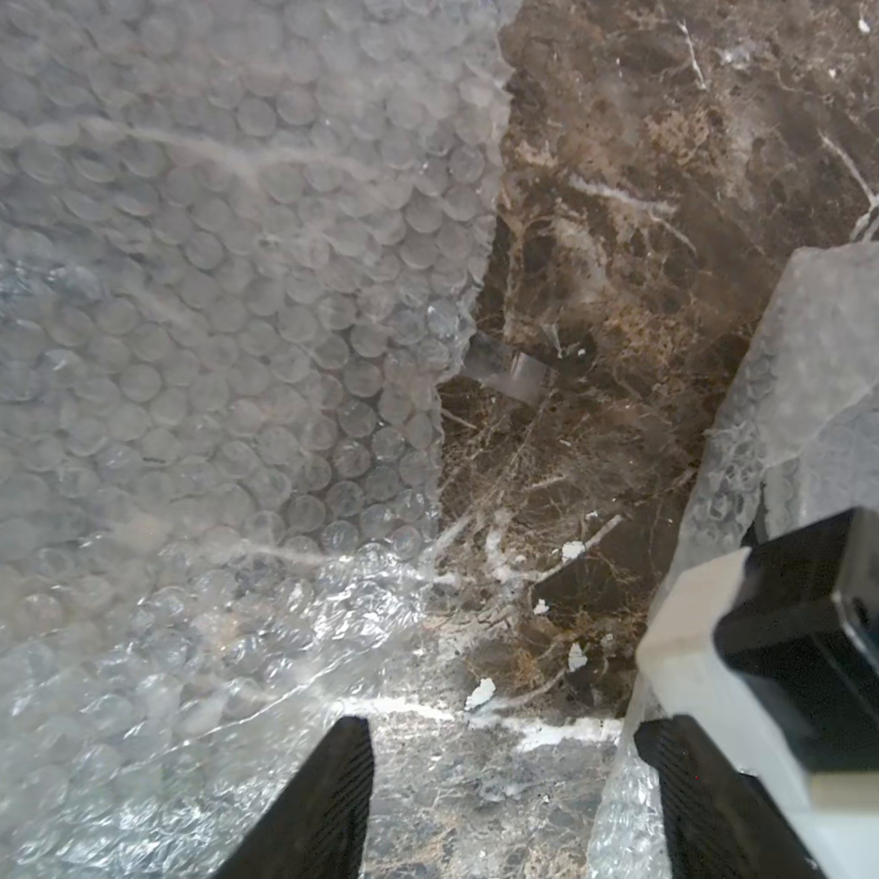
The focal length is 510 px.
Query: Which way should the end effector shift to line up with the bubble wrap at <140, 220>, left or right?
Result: left
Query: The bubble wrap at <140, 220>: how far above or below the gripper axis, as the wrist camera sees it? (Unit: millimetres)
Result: up: 79 mm
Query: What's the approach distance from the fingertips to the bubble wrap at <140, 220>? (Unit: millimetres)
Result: approx. 87 mm
